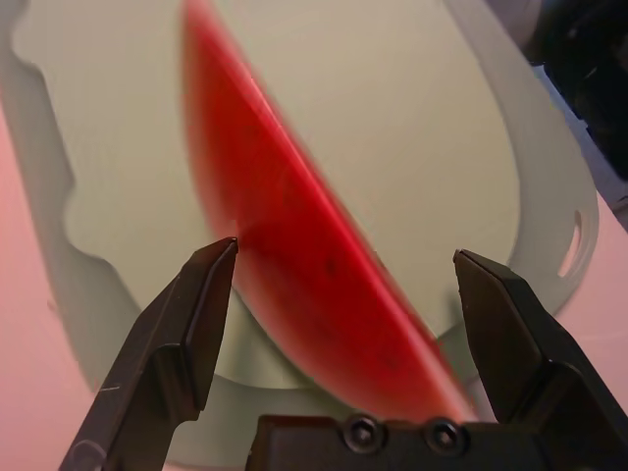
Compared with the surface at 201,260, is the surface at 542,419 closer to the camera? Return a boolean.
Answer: True
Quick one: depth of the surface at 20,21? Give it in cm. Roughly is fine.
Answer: ~20 cm.
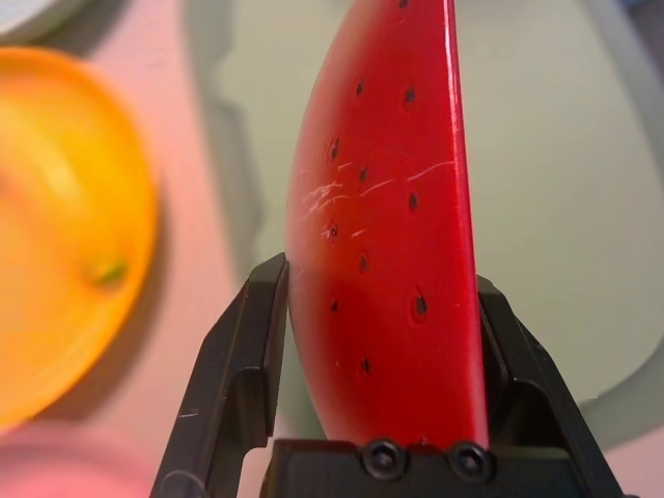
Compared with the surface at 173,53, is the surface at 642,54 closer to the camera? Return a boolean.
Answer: True
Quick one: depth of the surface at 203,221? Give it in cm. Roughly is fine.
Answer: ~20 cm.
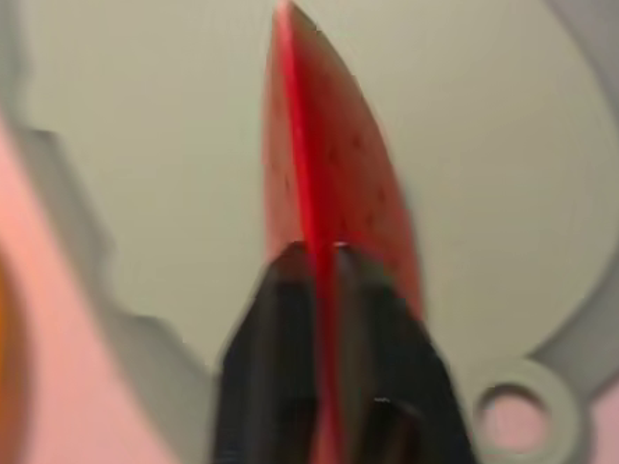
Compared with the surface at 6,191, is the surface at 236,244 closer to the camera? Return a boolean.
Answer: True
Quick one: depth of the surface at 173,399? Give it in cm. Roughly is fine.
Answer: ~20 cm.
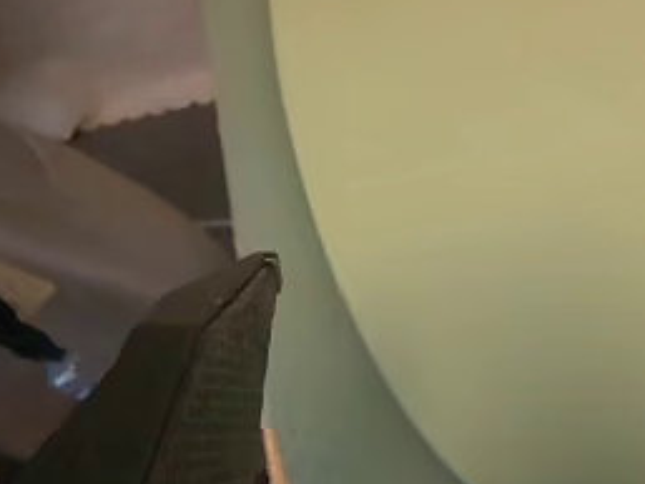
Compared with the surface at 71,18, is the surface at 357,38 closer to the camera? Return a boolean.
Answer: True
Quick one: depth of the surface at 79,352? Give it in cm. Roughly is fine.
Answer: ~59 cm.
